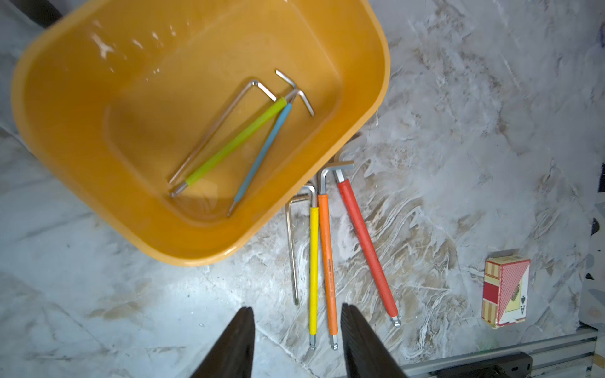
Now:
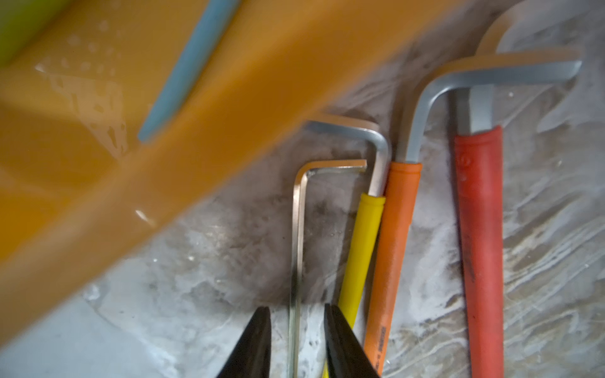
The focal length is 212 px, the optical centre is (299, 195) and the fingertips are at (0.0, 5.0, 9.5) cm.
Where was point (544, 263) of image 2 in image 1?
[386, 224]
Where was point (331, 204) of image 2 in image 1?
[300, 213]
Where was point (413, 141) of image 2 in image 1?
[322, 187]
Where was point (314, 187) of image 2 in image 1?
[293, 207]
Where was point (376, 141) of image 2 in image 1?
[311, 189]
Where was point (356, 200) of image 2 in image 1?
[309, 210]
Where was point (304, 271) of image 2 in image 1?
[294, 242]
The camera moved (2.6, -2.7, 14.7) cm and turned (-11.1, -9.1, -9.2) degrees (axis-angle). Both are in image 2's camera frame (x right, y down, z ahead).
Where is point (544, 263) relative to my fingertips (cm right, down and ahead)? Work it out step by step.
In image 1: (386, 224)
Lens distortion: small
With the camera's turn undone = (386, 224) rotated by (11.1, 9.1, 9.2) degrees = (424, 201)
Parallax in x = 424 − 544 = -120 px
Pixels from centre = 424 − 299 = 125 px
Depth = (focal length × move right − pixels from centre × move ahead) ÷ parallax = (212 × 2.6 − 125 × 14.7) ÷ (-120) = (551.2 − 1837.5) ÷ (-120) = -1286.3 ÷ (-120) = 10.7 cm
Right of the camera ≈ 12.5 cm
Down from the camera ≈ 3.2 cm
From the fingertips = (right, down, depth) − fingertips = (12.5, 3.2, 10.7) − (0.0, 5.0, 9.5) = (12.5, -1.8, 1.2) cm
Between the fingers? no
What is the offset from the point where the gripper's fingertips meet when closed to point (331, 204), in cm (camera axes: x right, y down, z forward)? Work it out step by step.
In image 1: (300, 213)
Lens distortion: small
With the camera's turn undone = (300, 213) rotated by (11.1, 9.1, 9.2) degrees = (334, 175)
Parallax in y = 175 − 204 = -29 px
Pixels from centre = 175 − 195 = -20 px
Depth = (focal length × move down − pixels from centre × move ahead) ÷ parallax = (212 × (-2.7) − (-20) × 14.7) ÷ (-29) = (-572.4 − (-294)) ÷ (-29) = -278.4 ÷ (-29) = 9.6 cm
Right of the camera = (x − centre x) × depth ÷ focal length = (331 − 299) × 9.6 ÷ 212 = 1.4 cm
Down from the camera = (y − centre y) × depth ÷ focal length = (204 − 195) × 9.6 ÷ 212 = 0.4 cm
From the fingertips = (right, down, depth) − fingertips = (1.4, 0.4, 9.6) − (0.0, 5.0, 9.5) = (1.4, -4.6, 0.1) cm
Between the fingers? no
